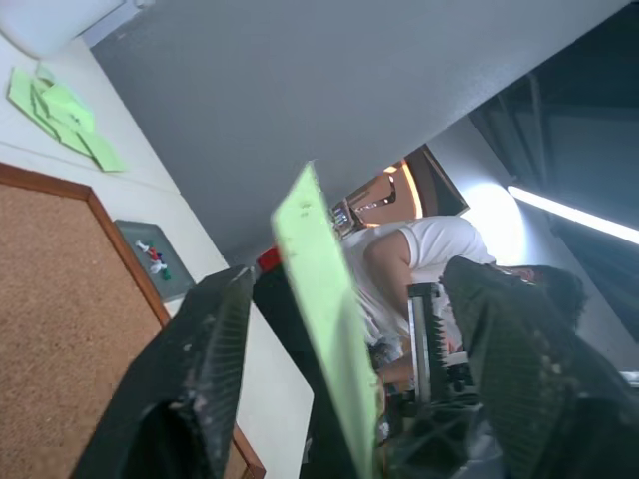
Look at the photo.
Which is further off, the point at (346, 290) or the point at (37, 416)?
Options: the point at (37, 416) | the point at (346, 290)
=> the point at (37, 416)
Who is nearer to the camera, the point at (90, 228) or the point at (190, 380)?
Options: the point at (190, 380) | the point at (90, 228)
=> the point at (190, 380)
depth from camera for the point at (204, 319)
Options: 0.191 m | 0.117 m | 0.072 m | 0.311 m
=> 0.072 m
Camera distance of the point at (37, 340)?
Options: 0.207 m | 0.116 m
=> 0.207 m
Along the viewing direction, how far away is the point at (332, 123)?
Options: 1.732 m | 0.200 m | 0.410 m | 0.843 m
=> 0.843 m
